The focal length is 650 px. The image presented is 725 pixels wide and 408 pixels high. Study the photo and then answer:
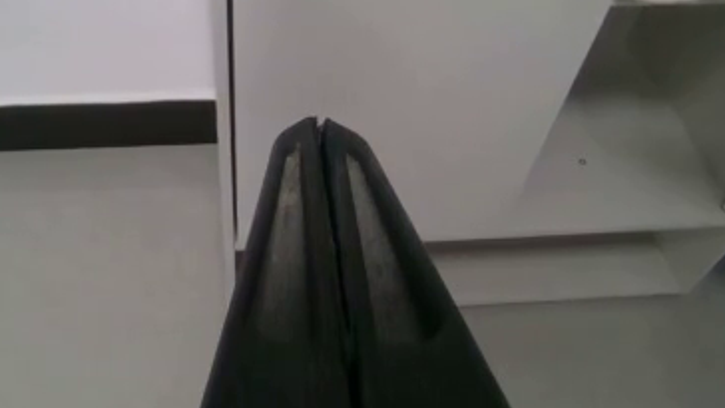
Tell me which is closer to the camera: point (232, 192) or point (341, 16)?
point (341, 16)

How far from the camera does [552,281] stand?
0.646 metres

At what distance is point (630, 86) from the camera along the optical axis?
0.632 m

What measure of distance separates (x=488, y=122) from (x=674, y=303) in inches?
14.22

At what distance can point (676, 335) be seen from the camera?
2.098 ft

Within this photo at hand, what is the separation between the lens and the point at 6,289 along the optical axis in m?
0.541

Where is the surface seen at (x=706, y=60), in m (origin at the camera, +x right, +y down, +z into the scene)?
(0.283, -0.122, 0.576)

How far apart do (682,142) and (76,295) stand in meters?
0.551

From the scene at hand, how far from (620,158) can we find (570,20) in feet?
0.833

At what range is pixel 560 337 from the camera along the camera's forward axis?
618 mm

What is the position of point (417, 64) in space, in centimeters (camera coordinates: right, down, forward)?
(2.8, -7.8, 36.2)

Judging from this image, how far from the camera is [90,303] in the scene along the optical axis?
0.549m

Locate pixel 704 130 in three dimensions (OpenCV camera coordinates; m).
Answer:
(0.285, -0.064, 0.586)

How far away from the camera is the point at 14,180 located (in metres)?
0.602

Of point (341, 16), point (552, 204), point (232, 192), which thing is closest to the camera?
point (341, 16)

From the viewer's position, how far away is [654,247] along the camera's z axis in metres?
0.681

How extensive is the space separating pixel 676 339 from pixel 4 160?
0.671m

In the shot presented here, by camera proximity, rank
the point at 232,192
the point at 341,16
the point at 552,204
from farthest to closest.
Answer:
the point at 552,204, the point at 232,192, the point at 341,16

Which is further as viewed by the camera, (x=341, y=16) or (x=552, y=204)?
(x=552, y=204)

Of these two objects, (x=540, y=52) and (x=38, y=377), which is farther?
(x=38, y=377)

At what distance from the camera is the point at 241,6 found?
0.307 m

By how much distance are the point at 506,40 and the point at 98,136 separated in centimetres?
44.0

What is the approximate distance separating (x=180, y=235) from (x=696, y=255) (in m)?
0.478
